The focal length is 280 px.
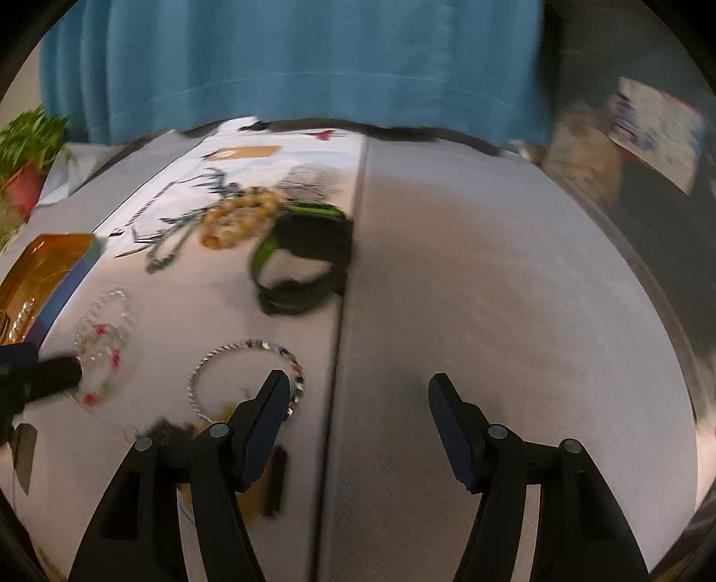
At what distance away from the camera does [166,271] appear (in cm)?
17.0

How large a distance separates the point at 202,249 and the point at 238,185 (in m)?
0.115

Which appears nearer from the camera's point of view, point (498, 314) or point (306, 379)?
point (306, 379)

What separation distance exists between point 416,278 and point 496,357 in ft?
0.237

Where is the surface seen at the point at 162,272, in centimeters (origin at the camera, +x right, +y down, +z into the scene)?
(-14.8, -2.3, 16.9)

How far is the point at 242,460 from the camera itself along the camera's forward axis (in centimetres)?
6.3

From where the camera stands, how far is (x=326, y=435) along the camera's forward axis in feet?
0.363

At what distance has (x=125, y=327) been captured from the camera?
13.3 cm

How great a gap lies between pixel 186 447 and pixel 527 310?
0.671 feet

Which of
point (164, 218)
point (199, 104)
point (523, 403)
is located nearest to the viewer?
point (523, 403)

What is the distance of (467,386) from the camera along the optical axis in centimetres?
13.0

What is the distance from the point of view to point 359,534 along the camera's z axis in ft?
0.268

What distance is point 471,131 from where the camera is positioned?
40.3cm

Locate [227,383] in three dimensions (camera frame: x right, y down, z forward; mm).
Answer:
(-66, 40, 122)

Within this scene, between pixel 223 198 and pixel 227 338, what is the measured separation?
0.176 metres

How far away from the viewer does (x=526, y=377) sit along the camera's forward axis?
13.3 centimetres

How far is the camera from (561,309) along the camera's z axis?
0.555 feet

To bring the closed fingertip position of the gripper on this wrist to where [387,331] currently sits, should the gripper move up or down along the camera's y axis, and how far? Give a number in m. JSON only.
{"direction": "up", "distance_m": 0.021}

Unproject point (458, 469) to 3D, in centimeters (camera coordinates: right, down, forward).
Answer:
(3.1, 5.2, 7.0)

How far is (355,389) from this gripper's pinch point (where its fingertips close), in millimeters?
6

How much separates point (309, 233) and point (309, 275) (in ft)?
0.102

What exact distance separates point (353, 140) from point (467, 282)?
33.0cm

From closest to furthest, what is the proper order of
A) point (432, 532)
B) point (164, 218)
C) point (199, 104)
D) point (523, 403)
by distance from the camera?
1. point (432, 532)
2. point (523, 403)
3. point (164, 218)
4. point (199, 104)

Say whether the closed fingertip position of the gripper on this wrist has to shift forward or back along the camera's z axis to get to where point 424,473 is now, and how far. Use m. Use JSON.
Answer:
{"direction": "back", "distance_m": 0.029}

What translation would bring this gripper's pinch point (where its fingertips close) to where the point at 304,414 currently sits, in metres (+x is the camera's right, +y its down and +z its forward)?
(-0.026, 0.014, -0.012)

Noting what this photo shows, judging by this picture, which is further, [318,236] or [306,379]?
[318,236]

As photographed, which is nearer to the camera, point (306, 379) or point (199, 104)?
point (306, 379)
